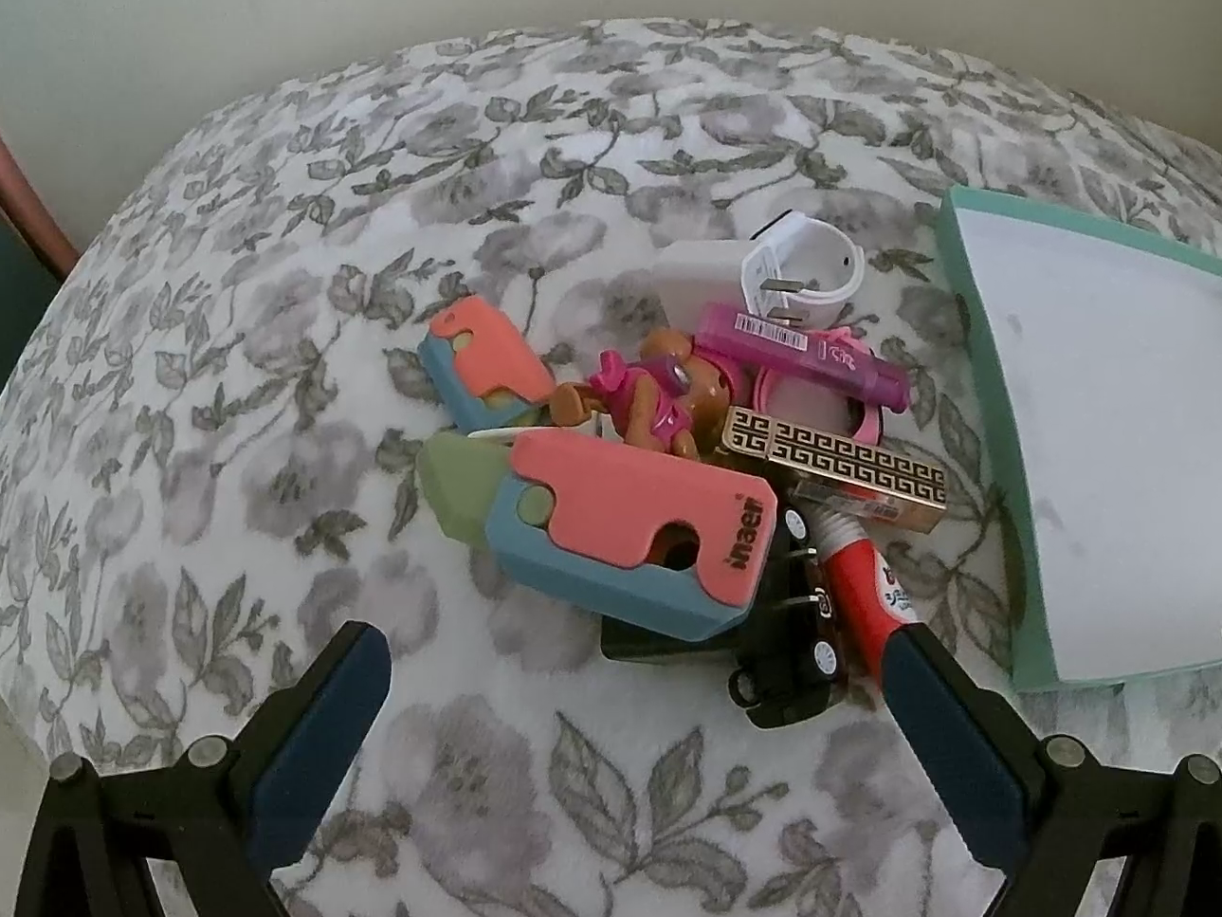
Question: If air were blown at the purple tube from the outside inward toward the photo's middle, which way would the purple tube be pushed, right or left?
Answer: left

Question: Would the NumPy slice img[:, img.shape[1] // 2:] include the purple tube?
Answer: yes

